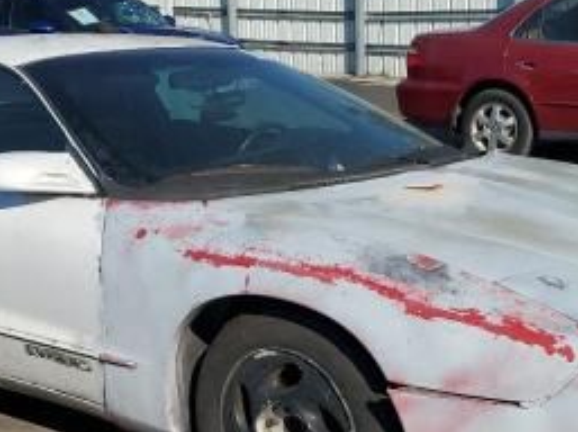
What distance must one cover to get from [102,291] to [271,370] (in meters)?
0.60

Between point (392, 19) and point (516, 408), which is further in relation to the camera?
point (392, 19)

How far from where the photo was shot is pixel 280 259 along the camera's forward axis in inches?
122

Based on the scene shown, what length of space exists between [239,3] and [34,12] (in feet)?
25.8

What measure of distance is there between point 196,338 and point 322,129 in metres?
1.07

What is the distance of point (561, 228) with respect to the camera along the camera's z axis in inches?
130

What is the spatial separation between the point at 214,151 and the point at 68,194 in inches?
18.3

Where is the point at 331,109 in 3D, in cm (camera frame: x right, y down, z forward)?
(15, -37, 437)

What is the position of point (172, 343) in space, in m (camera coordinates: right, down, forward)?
(-0.31, 0.34, 3.31)

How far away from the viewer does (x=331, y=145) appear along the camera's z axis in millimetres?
4027

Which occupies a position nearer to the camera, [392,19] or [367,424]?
[367,424]

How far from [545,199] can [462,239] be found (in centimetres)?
60

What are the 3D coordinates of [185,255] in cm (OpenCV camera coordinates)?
(-27, 10, 328)

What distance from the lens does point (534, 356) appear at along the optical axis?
2.72 metres

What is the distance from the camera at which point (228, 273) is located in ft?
10.4

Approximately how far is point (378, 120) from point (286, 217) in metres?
1.25

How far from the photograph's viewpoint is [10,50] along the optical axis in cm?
421

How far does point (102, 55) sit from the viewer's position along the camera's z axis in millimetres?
4193

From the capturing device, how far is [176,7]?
21.6 meters

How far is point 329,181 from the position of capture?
12.1 ft
